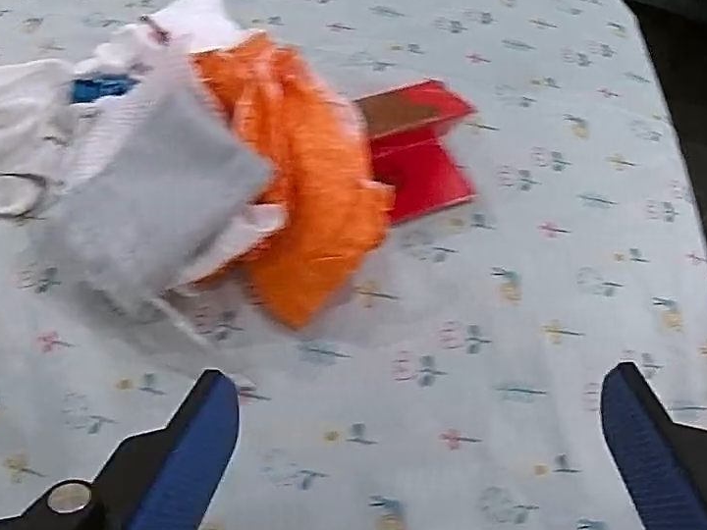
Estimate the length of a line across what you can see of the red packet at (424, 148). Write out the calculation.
True size ≈ 7.1 cm
Endpoints: (407, 85), (442, 209)
Size in the image = √((442 − 407)² + (209 − 85)²) = 129 px
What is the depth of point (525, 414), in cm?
27.3
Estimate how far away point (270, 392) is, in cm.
25.7
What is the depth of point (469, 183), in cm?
34.4
